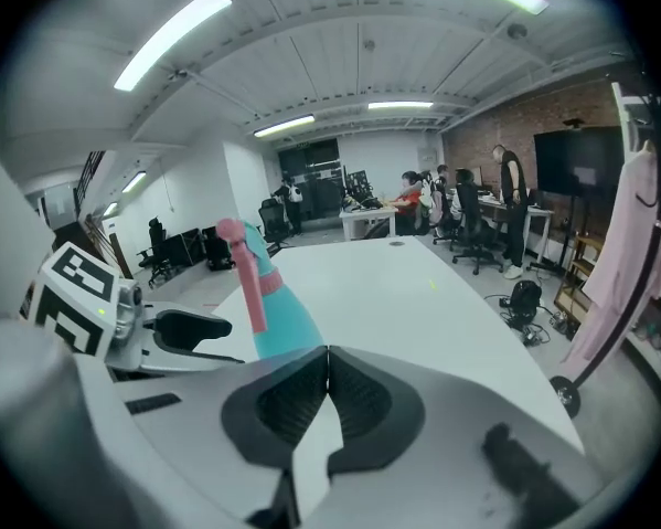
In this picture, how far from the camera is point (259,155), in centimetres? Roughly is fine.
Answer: Approx. 371 cm
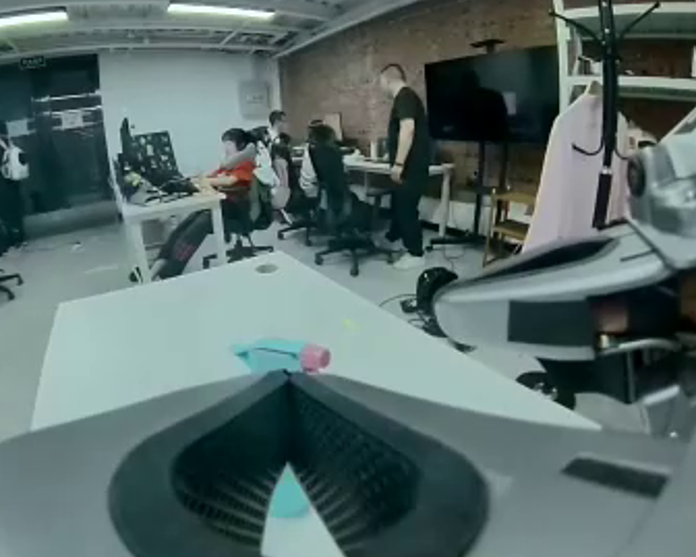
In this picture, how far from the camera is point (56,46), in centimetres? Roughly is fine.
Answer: Approx. 229 cm
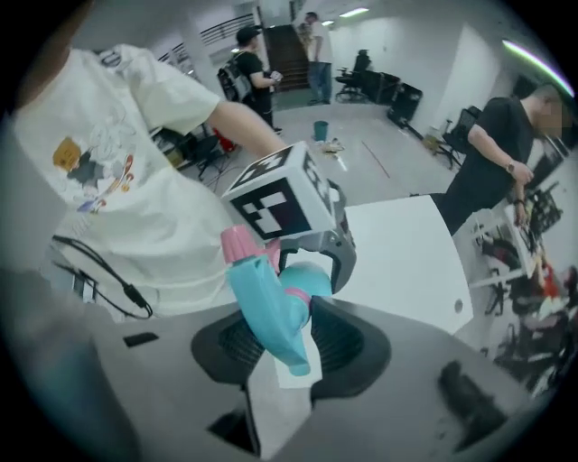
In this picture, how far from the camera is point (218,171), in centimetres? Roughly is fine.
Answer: Approx. 205 cm
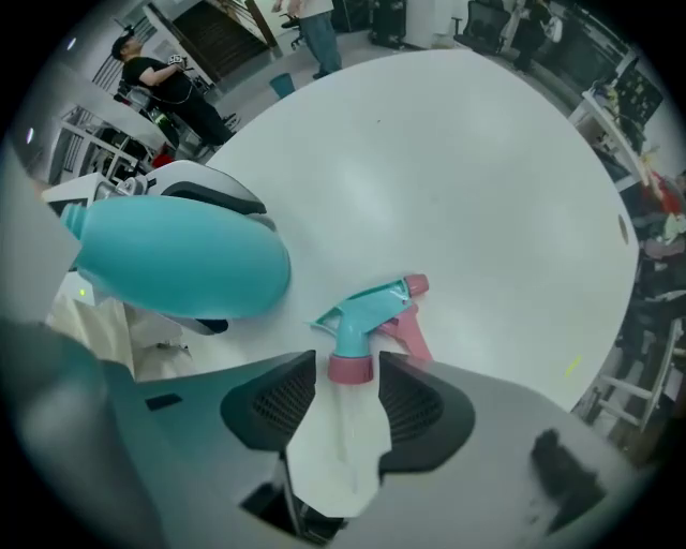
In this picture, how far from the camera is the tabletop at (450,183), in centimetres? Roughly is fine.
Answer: Approx. 12 cm
